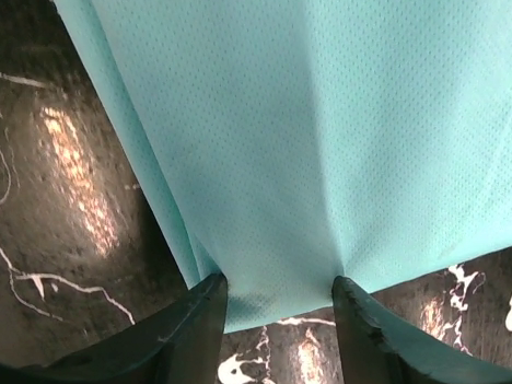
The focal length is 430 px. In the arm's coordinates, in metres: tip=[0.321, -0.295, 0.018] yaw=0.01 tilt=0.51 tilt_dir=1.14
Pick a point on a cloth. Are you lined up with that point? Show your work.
Cloth: pixel (381, 126)
Going straight down, the gripper lands at: (276, 288)
Gap right in the picture ≈ 0.031 m
Gap up in the picture ≈ 0.056 m
Picture right, in the arm's axes = (cos(yaw), sin(yaw)) = (cos(0.01), sin(0.01)) = (1.000, 0.010)
Picture up, in the arm's axes = (-sin(yaw), cos(yaw)) = (-0.010, 1.000)
Move = gap right × picture right + gap up × picture up = 0.031 × (1.000, 0.010) + 0.056 × (-0.010, 1.000) = (0.030, 0.056) m
Goal = tip + move = (0.321, -0.295) + (0.030, 0.056) = (0.351, -0.239) m
Length of the move = √(0.030² + 0.056²) = 0.064 m
Lined up (within 0.02 m)? 0.064 ≥ 0.02, so no
